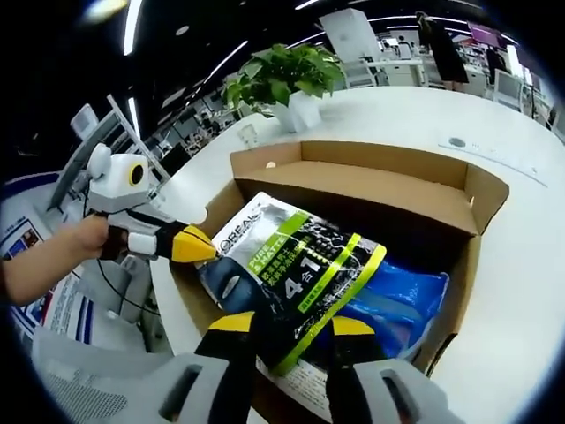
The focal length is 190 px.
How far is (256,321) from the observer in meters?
0.095

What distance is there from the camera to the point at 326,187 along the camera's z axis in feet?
0.547

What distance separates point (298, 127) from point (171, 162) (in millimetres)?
2306

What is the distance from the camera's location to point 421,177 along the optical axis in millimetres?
205

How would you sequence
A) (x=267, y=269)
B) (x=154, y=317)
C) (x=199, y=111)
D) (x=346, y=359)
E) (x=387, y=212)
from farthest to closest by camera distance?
(x=199, y=111)
(x=154, y=317)
(x=267, y=269)
(x=387, y=212)
(x=346, y=359)

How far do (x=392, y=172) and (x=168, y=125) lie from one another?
6778 mm

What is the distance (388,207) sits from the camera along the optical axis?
116 millimetres

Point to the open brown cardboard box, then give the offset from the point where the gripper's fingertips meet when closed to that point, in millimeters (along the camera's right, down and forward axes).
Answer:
(380, 184), offset (86, -102, 55)

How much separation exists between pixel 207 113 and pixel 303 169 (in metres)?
6.697

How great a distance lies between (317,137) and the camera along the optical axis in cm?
46.3

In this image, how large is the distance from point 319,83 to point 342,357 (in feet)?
1.901

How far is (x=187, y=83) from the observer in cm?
363.8

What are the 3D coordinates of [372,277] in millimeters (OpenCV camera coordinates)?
(56, 34, 115)

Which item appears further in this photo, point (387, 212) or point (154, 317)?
point (154, 317)

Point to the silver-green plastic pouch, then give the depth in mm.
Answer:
(287, 268), 142 mm

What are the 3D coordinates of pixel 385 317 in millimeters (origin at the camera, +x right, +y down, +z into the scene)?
(58, 55, 94)

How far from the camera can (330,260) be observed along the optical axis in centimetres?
13.1

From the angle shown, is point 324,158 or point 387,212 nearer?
point 387,212

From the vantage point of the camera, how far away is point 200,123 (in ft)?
16.651
